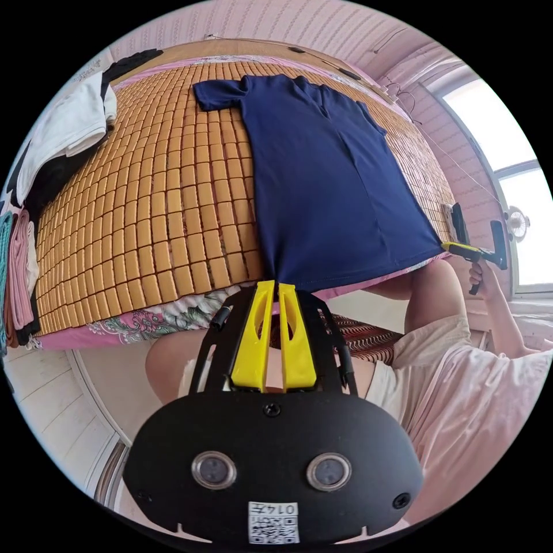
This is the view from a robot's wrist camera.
From the lens, point (173, 371) is about 15.7 cm away.
The range from the camera to point (309, 255) is 22.7 cm.
The estimated depth of point (257, 222) from the camera is 21.0 cm.
